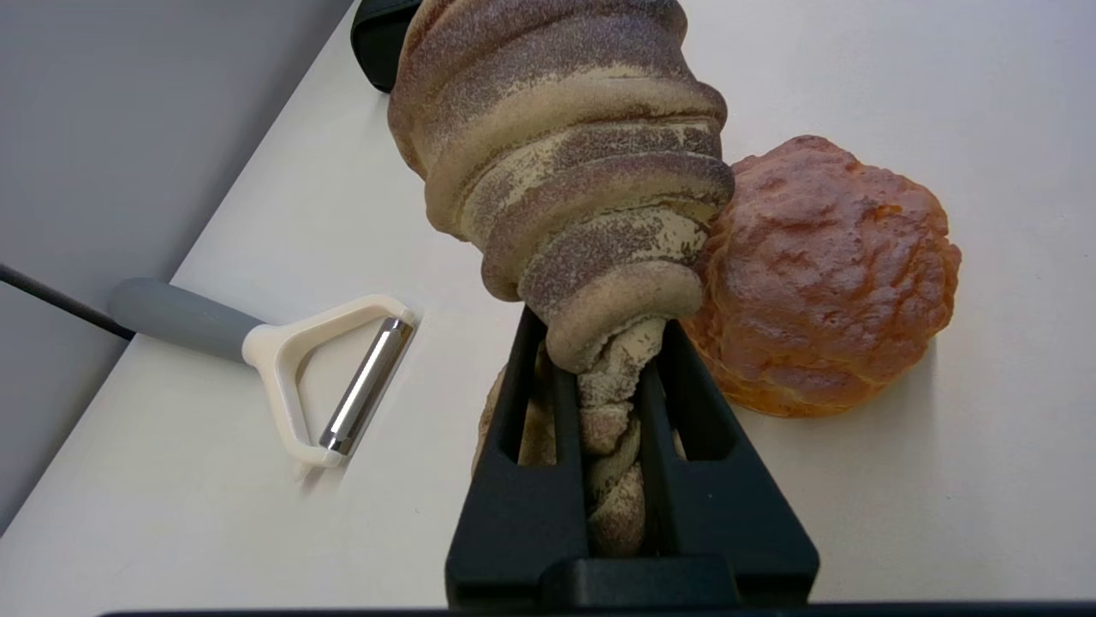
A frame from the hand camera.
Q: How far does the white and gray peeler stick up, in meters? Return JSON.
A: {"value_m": 0.019}
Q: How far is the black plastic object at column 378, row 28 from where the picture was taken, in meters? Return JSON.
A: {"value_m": 0.267}
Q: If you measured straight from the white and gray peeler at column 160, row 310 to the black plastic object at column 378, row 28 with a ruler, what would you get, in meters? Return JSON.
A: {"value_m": 0.164}
